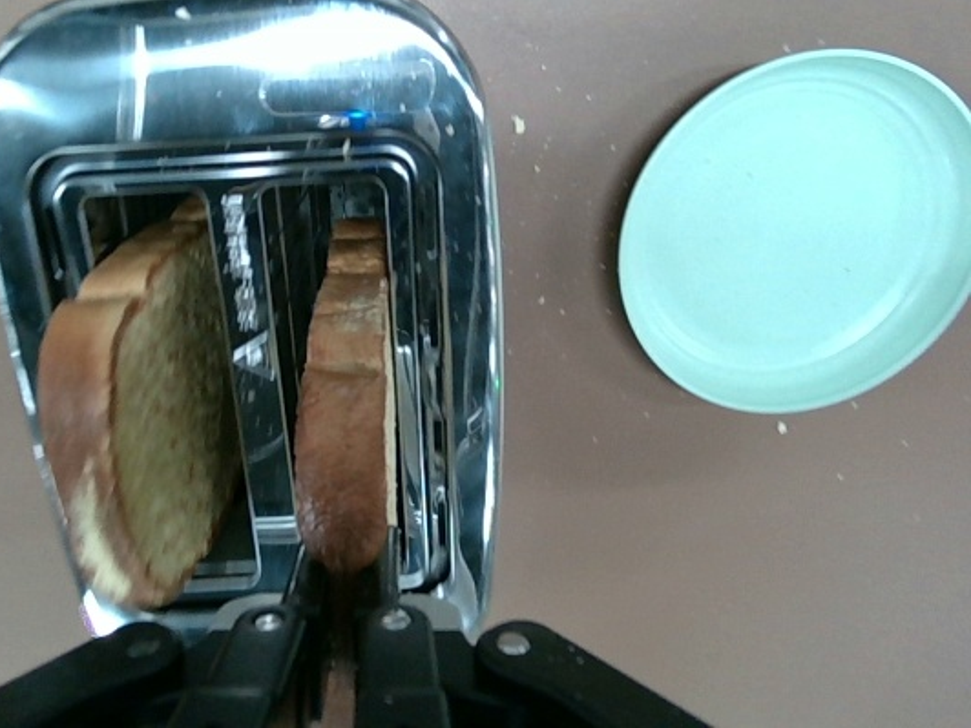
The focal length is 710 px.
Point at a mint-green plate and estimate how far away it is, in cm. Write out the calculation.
Position in the image: (794, 249)
Opposite edges: (794, 55), (794, 409)
Span in the image = 409 - 55 = 354 px
Physical span ≈ 19.8 cm
Distance = focal length · physical span / span in the image = 710 · 19.8 / 354 = 39.7 cm
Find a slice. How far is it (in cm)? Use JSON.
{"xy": [134, 362], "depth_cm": 19.0}
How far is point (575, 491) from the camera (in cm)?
45.1
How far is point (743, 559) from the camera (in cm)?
47.2
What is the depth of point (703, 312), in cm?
40.5
